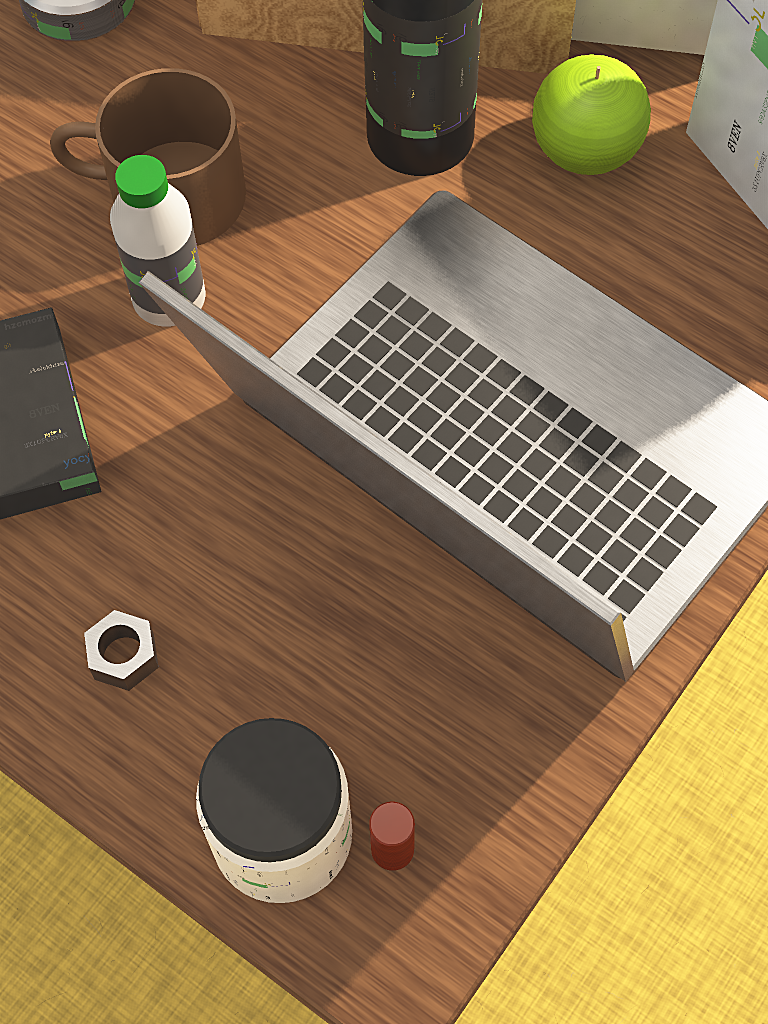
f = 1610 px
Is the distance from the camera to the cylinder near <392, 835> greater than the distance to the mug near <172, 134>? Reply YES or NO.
NO.

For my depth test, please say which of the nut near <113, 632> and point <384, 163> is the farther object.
Point <384, 163>.

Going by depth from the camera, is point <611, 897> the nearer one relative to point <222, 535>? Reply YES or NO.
NO.

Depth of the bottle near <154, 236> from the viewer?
981 mm.

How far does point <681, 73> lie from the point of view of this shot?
1155 mm.

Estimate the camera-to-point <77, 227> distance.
1101 mm.

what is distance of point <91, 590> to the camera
981 mm.

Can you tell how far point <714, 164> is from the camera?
1116 mm.

